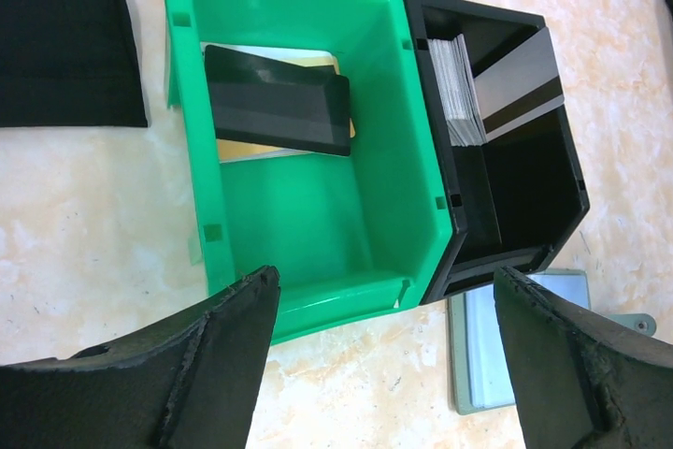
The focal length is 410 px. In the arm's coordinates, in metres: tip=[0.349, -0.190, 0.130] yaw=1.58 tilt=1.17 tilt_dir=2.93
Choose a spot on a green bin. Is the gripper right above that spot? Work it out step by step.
Green bin: at (341, 219)
Going straight down, the gripper lands at: (323, 291)
Error right in the image ≈ 0.023 m
Error up in the image ≈ 0.051 m
Image right, in the arm's axes = (cos(yaw), sin(yaw)) = (cos(1.58), sin(1.58)) = (-0.009, 1.000)
Image up, in the arm's axes = (-sin(yaw), cos(yaw)) = (-1.000, -0.009)
Move = error right × image right + error up × image up = 0.023 × (-0.009, 1.000) + 0.051 × (-1.000, -0.009) = (-0.051, 0.023) m
New position = tip + move = (0.349, -0.190) + (-0.051, 0.023) = (0.298, -0.167) m
Distance to move = √((-0.051)² + 0.023²) = 0.056 m
Lined up (within 0.02 m)? 0.056 ≥ 0.02, so no
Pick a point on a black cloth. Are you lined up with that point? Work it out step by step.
Black cloth: at (60, 63)
Going straight down, the gripper lands at: (323, 291)
Error right in the image ≈ -0.133 m
Error up in the image ≈ 0.108 m
Image right, in the arm's axes = (cos(yaw), sin(yaw)) = (cos(1.58), sin(1.58)) = (-0.009, 1.000)
Image up, in the arm's axes = (-sin(yaw), cos(yaw)) = (-1.000, -0.009)
Move = error right × image right + error up × image up = -0.133 × (-0.009, 1.000) + 0.108 × (-1.000, -0.009) = (-0.107, -0.134) m
New position = tip + move = (0.349, -0.190) + (-0.107, -0.134) = (0.242, -0.324) m
Distance to move = √((-0.107)² + (-0.134)²) = 0.171 m
Lined up (within 0.02 m)? 0.171 ≥ 0.02, so no
